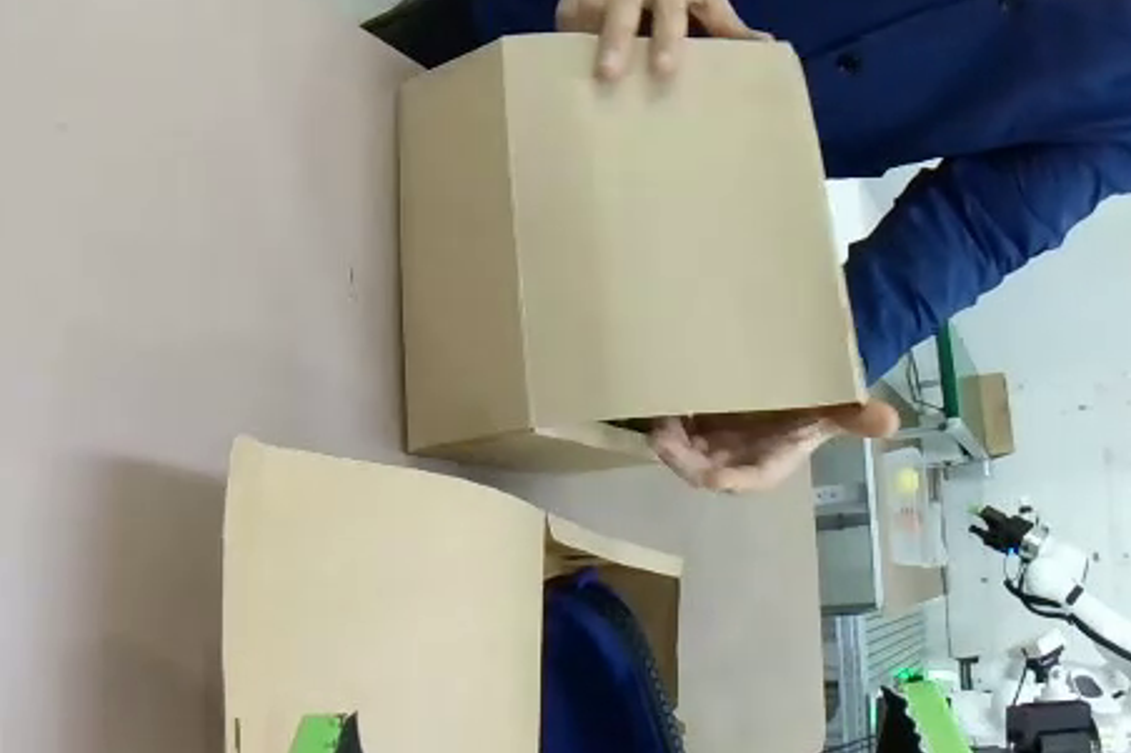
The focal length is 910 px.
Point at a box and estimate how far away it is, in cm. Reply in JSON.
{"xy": [619, 253], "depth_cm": 49.5}
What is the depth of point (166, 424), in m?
0.382
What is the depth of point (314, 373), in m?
0.465
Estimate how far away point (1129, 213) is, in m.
2.962
